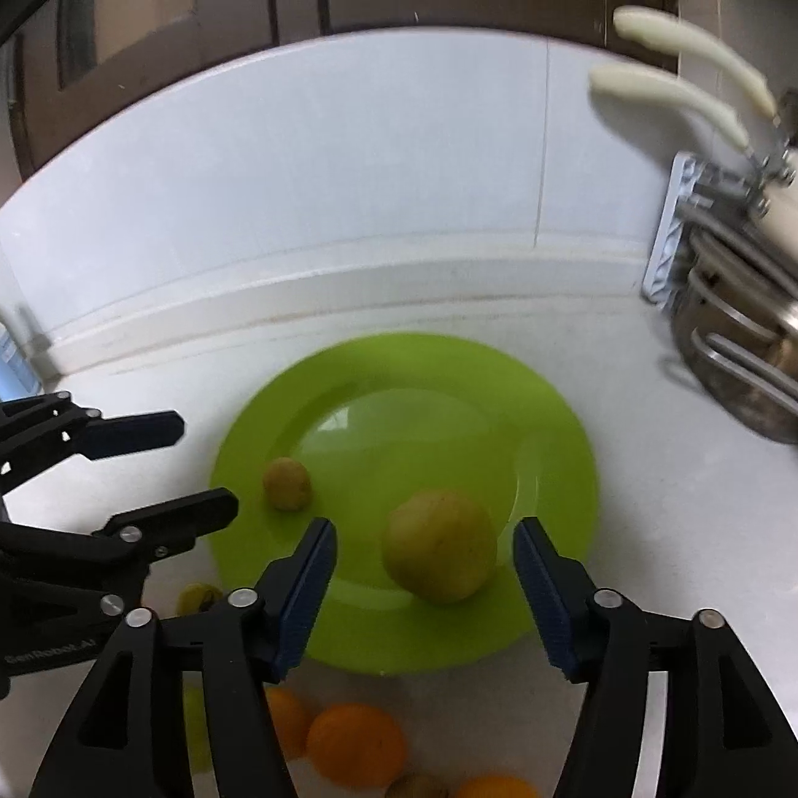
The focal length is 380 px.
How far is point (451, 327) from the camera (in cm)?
30.8
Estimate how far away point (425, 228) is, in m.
0.293
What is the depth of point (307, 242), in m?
0.289
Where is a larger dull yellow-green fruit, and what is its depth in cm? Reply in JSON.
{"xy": [439, 545], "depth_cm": 14.0}
